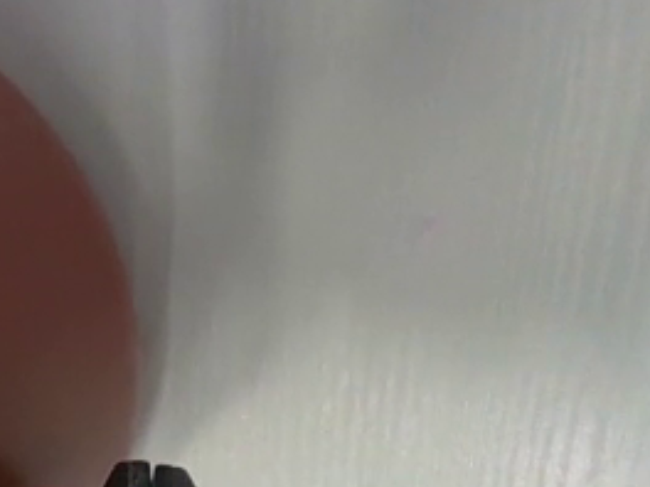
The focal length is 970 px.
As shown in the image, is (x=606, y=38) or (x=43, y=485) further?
(x=606, y=38)

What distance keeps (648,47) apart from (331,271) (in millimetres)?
62

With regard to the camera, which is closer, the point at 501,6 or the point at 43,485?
the point at 43,485

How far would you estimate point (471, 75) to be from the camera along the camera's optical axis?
0.17m

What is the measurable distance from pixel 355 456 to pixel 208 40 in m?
0.08

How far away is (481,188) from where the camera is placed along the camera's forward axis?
0.557 feet

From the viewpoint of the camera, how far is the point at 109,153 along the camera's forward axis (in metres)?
0.18

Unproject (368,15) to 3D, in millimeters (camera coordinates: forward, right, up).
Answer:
(167, 6, 37)

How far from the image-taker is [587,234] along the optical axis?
0.549 feet

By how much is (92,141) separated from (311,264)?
0.05 metres

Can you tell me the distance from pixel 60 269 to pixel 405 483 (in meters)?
0.08

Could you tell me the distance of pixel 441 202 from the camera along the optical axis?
6.76 inches

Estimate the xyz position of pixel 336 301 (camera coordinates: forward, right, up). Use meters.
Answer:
(0.180, 0.002, -0.011)

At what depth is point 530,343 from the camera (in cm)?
17.4

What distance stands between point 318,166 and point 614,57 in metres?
0.05

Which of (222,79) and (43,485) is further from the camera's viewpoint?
(222,79)

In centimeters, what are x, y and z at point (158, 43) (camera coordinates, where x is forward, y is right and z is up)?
(17.6, -3.0, 3.6)

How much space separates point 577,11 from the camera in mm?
160

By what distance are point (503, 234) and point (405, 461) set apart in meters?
0.05

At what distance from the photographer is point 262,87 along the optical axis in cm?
17.4

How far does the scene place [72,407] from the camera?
14.5 cm
